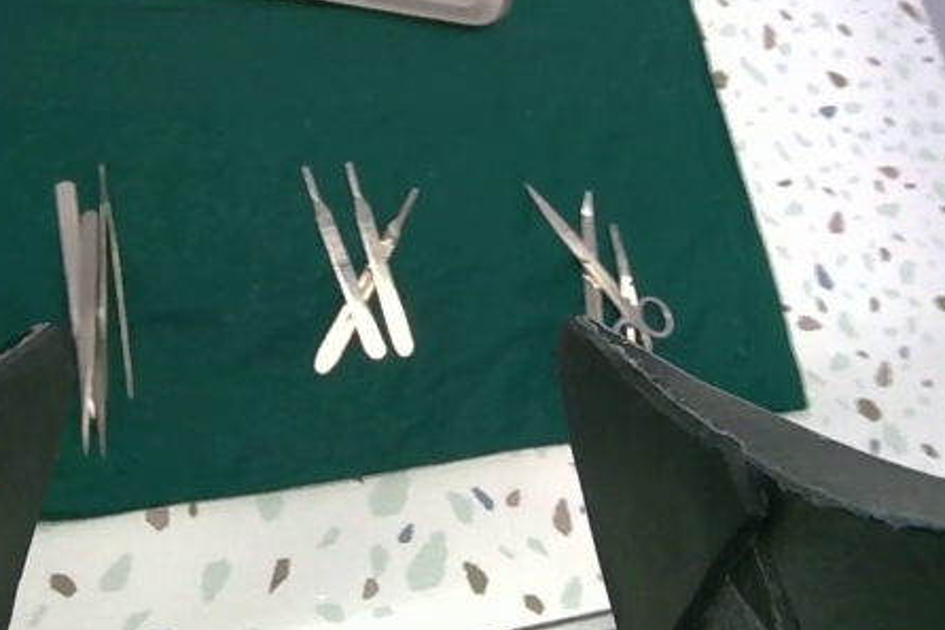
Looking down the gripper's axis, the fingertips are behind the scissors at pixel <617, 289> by ten inches.
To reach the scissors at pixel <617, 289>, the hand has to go right.
